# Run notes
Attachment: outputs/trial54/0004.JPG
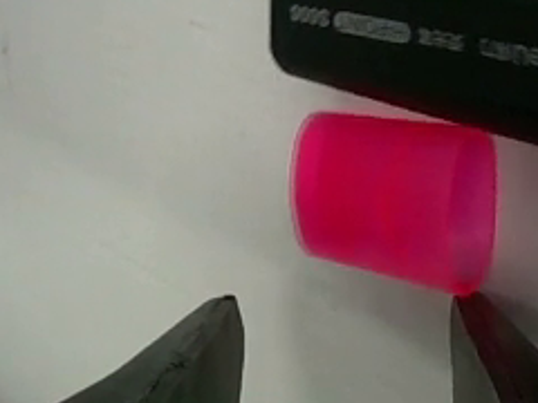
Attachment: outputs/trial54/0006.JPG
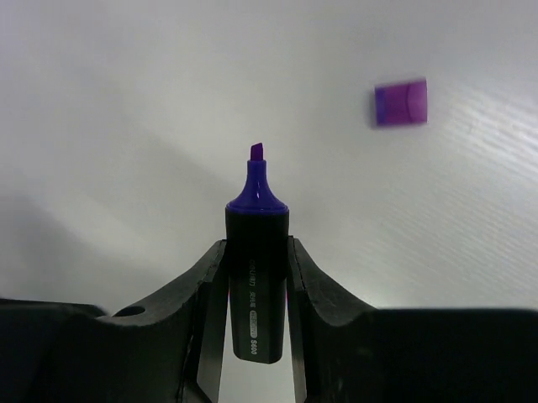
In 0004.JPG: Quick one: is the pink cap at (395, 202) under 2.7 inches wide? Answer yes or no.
Yes.
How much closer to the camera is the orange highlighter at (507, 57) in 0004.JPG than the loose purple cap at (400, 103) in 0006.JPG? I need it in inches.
3.0 inches.
